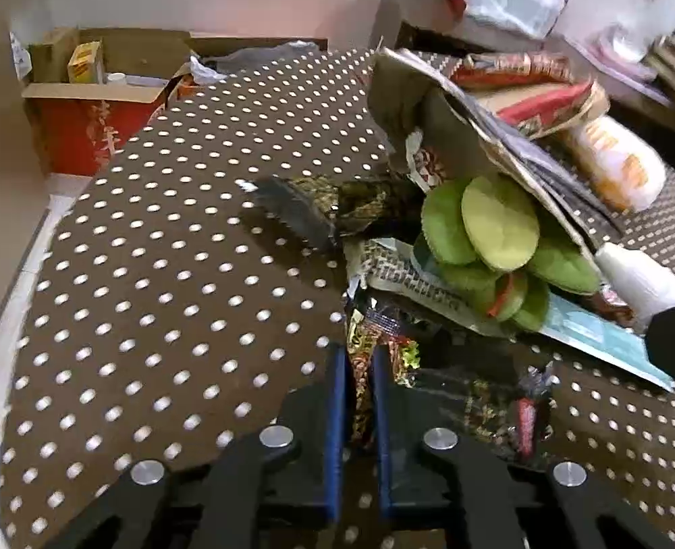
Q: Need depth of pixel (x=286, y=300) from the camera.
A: 0.156 m
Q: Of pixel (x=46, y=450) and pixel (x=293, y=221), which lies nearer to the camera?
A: pixel (x=46, y=450)
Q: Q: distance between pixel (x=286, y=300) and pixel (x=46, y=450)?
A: 0.104 m
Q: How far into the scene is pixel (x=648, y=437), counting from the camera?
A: 0.142 m
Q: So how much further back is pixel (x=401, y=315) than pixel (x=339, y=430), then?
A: 0.067 m
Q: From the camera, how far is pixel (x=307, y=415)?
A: 0.087 m
